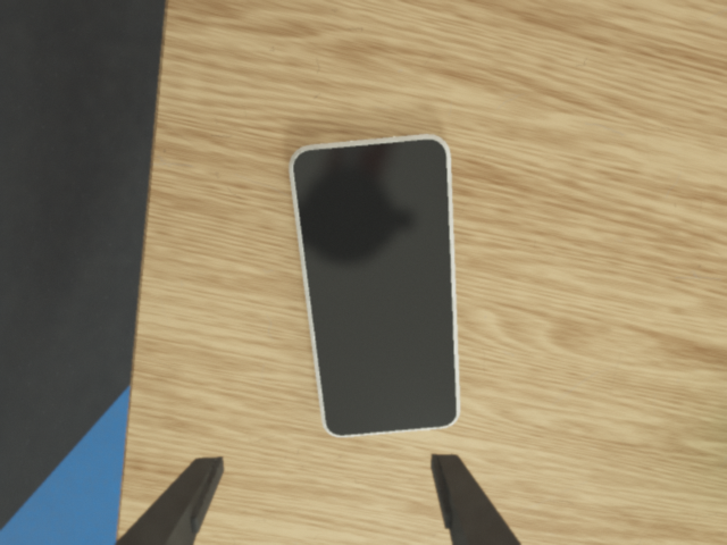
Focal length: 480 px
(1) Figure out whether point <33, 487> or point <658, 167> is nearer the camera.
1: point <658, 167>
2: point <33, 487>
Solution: 1
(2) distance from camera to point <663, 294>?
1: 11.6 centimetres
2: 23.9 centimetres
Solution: 2
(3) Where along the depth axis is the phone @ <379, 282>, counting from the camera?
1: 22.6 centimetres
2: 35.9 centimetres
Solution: 1
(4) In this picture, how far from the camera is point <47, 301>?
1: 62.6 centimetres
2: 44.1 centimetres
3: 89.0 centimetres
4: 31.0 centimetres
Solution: 2
